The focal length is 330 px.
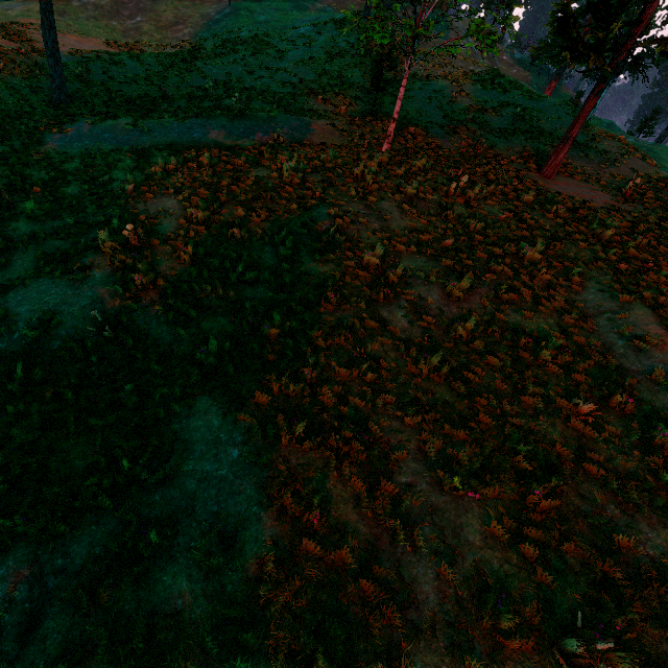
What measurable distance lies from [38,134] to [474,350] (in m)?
20.9

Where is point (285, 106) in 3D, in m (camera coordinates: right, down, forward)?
(-2.75, -12.88, 18.95)

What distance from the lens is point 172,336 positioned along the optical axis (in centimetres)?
719

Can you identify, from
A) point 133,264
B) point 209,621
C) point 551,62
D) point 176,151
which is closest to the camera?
point 209,621

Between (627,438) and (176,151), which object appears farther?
(176,151)

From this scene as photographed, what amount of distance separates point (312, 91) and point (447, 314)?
1951 centimetres

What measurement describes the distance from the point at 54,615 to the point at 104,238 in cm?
781

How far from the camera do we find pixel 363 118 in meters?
18.5

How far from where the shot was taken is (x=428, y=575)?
14.8 feet

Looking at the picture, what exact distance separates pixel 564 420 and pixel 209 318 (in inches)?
293

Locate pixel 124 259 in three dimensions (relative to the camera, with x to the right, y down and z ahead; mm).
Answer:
(-5091, -1815, 8125)

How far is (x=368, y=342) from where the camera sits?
710cm

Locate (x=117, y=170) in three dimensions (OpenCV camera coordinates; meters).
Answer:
(-8.63, -6.51, 13.31)

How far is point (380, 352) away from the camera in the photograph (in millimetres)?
6969

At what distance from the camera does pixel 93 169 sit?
13.6m

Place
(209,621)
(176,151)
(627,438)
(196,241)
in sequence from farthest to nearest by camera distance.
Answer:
1. (176,151)
2. (196,241)
3. (627,438)
4. (209,621)

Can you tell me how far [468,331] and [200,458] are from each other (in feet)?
19.2

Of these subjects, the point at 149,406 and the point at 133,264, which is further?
the point at 133,264

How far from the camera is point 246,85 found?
878 inches

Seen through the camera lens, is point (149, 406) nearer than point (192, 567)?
No

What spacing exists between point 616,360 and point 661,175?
646 inches

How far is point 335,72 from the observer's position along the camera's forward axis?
22703 millimetres

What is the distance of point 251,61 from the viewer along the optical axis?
24.3 m
